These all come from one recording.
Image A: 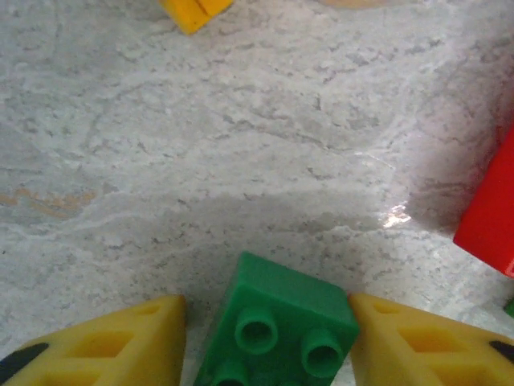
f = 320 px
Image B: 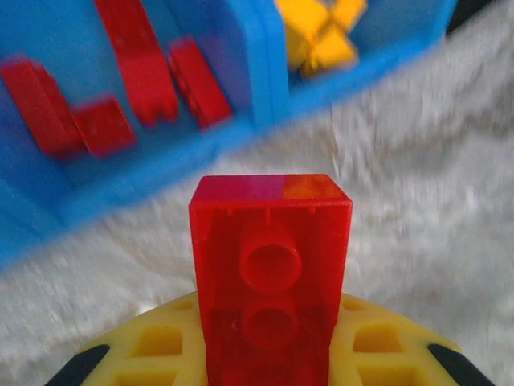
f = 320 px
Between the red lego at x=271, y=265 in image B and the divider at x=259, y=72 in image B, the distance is 132 mm.
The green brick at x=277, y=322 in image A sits 74 mm from the camera.
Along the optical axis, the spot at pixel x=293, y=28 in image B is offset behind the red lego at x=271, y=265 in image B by 155 mm.
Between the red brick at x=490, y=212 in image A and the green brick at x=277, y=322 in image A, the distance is 57 mm.
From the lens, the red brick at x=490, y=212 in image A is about 74 mm away.
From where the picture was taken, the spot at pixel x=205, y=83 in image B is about 226 mm away.
